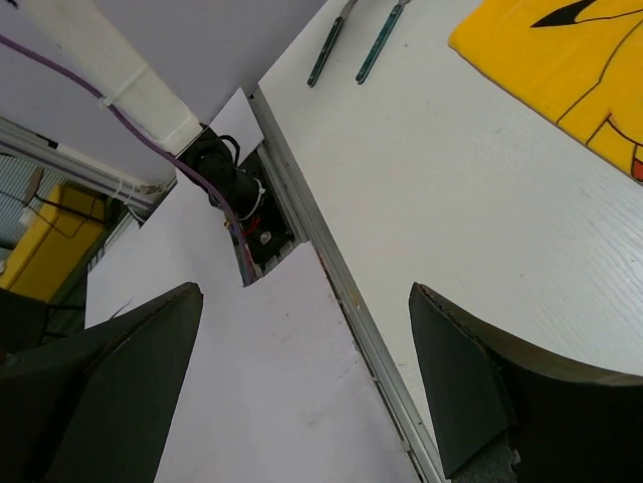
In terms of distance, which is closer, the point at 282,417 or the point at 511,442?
the point at 511,442

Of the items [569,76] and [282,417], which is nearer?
[569,76]

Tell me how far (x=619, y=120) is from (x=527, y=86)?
89 mm

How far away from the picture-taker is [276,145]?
616mm

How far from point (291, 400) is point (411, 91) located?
37.8 cm

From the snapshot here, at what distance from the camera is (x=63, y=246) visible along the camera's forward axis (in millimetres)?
2857

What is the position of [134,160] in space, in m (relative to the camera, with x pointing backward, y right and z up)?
(-0.794, -0.381, 0.176)

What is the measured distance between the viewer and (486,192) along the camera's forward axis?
358mm

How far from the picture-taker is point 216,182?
19.54 inches

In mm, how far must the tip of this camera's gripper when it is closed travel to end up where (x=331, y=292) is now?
291

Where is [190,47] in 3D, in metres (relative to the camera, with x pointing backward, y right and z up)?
(-0.687, -0.232, 0.351)

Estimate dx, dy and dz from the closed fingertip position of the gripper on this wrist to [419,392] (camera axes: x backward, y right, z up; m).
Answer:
(-0.189, 0.091, -0.109)

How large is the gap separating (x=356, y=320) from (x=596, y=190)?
0.24 meters

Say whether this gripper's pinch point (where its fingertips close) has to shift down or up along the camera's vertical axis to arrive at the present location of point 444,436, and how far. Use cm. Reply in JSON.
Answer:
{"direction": "down", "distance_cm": 3.6}

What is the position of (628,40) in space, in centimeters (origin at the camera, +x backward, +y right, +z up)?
(-31.8, 25.0, 16.8)

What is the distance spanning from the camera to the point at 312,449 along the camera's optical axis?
38.4 centimetres

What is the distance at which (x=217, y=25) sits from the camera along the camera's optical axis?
0.68 m

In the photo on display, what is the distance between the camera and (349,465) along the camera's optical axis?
0.35 m

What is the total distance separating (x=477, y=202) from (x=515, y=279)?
0.08 metres

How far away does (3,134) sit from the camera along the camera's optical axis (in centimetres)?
66.5

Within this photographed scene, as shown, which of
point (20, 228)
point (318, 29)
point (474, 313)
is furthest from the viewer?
point (20, 228)

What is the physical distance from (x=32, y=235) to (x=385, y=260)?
3290mm

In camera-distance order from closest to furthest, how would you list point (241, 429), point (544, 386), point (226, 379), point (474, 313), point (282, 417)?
point (544, 386)
point (474, 313)
point (282, 417)
point (241, 429)
point (226, 379)

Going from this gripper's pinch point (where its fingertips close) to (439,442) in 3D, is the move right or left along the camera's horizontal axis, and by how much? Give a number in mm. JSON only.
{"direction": "right", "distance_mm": 40}

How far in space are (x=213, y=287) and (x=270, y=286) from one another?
13.3cm

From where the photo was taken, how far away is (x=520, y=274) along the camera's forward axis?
1.035 feet
